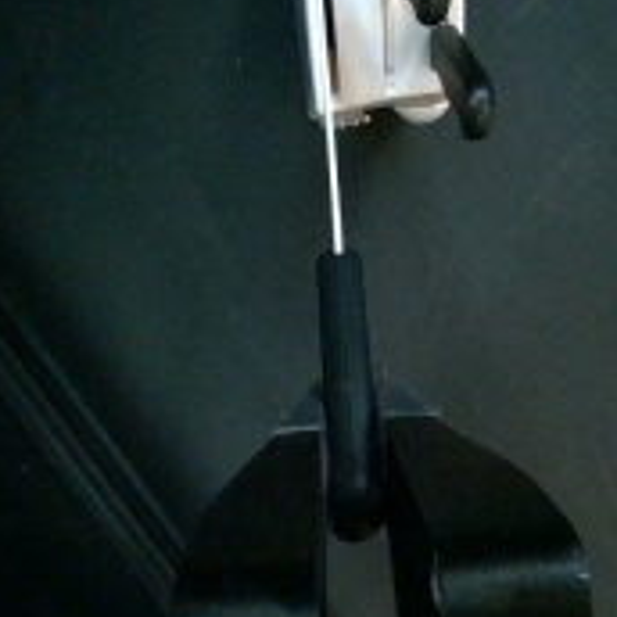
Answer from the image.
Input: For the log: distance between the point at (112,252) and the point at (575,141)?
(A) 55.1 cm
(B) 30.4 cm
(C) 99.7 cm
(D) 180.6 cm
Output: (B) 30.4 cm
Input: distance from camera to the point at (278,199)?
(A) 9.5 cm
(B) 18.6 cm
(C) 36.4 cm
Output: (C) 36.4 cm
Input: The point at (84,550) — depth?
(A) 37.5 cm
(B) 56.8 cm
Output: (A) 37.5 cm
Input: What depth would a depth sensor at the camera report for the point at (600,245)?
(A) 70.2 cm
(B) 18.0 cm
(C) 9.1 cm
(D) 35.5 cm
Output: (D) 35.5 cm
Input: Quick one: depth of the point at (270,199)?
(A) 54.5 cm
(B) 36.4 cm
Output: (B) 36.4 cm
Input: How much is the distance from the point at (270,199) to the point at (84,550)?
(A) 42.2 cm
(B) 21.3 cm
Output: (B) 21.3 cm
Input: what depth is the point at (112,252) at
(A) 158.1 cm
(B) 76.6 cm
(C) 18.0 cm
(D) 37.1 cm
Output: (D) 37.1 cm
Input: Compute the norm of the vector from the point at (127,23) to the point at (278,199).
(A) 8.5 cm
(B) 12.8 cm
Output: (B) 12.8 cm
